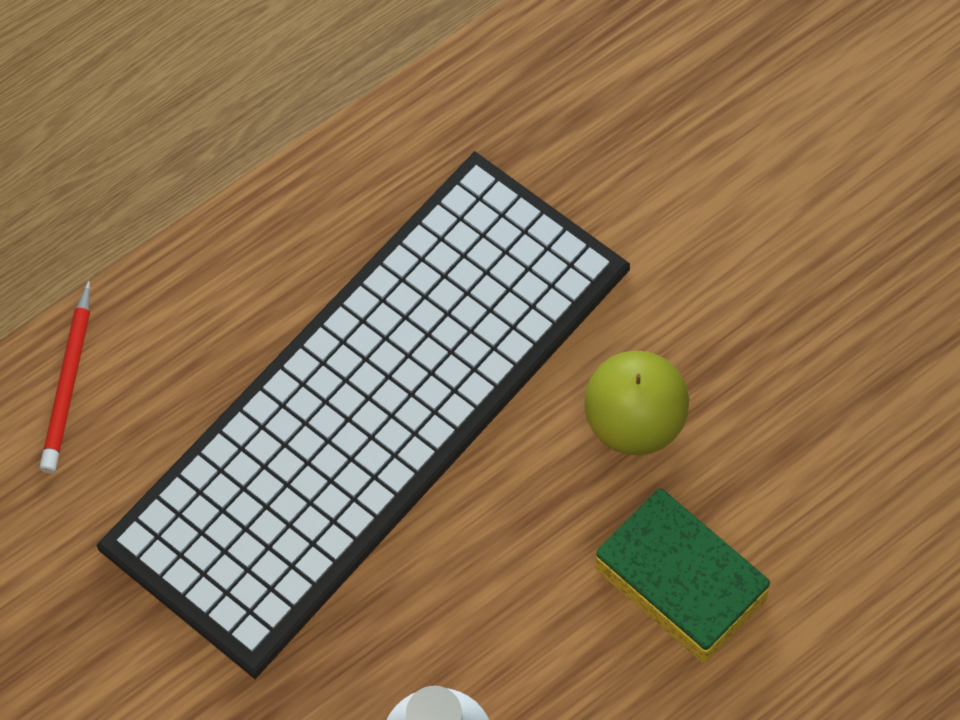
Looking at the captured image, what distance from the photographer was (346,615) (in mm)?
1665

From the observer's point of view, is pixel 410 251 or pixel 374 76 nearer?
pixel 410 251

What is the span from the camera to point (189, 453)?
5.572 ft

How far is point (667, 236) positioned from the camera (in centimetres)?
177.2

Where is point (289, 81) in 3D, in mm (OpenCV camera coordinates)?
(-193, -281, 2773)

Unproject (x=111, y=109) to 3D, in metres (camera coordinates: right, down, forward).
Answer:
(-0.371, -0.252, 2.764)

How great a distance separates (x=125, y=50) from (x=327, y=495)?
3.975 feet

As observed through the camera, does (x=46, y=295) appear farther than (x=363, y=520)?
Yes

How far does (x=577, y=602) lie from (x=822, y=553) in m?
0.153

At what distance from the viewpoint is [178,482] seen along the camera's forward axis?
1687 millimetres

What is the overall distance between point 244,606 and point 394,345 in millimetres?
195

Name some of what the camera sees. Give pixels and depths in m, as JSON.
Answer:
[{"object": "keyboard", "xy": [362, 413], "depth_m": 1.704}]

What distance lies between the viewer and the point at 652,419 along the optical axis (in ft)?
5.445

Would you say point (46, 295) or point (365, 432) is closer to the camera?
point (365, 432)

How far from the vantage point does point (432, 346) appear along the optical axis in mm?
1723

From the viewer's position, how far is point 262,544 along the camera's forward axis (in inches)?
65.80

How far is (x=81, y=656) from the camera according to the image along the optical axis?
5.439ft

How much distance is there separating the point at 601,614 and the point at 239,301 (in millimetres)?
313
